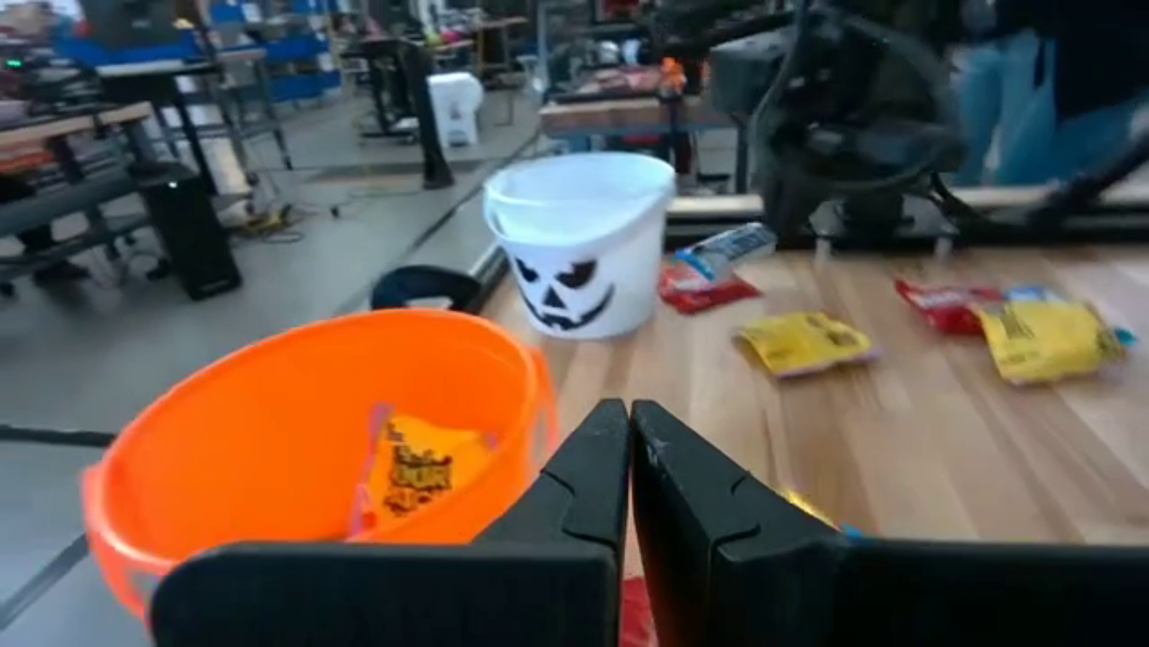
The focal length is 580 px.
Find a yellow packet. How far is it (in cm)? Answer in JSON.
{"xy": [803, 342], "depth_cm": 41.7}
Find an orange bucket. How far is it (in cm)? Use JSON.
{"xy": [234, 466], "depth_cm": 23.8}
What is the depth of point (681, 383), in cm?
40.0
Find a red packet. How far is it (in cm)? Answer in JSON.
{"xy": [943, 302], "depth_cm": 43.2}
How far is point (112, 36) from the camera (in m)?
3.189
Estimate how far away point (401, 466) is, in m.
0.265
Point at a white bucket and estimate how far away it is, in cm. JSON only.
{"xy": [571, 205], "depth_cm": 39.7}
